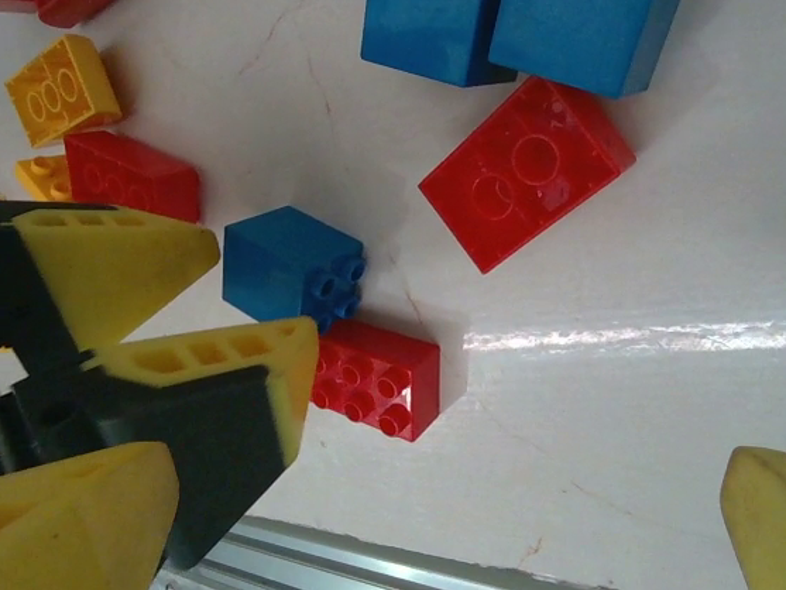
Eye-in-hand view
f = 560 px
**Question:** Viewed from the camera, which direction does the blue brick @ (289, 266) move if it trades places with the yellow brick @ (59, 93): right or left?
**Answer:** left

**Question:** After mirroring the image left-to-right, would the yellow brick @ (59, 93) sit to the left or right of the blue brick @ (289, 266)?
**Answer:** right

